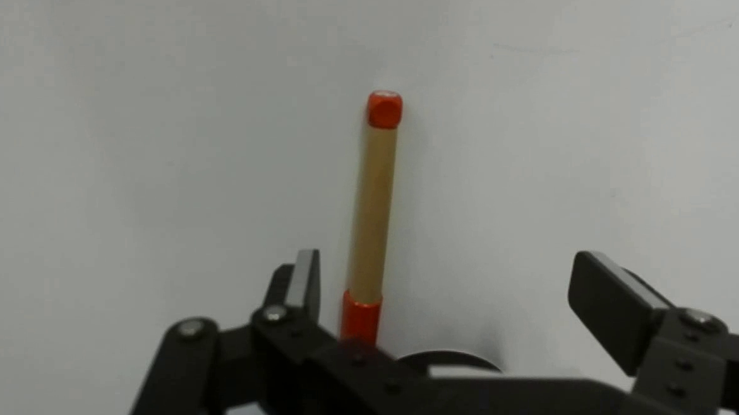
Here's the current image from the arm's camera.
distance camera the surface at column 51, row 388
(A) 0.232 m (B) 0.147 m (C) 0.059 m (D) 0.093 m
(A)
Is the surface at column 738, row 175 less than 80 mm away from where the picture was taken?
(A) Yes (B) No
(B)
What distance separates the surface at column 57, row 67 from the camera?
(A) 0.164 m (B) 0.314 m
(A)
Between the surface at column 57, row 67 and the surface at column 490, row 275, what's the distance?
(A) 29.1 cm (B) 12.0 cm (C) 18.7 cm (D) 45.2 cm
(C)
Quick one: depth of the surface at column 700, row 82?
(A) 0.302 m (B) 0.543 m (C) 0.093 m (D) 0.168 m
(D)
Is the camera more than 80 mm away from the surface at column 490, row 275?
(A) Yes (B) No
(A)
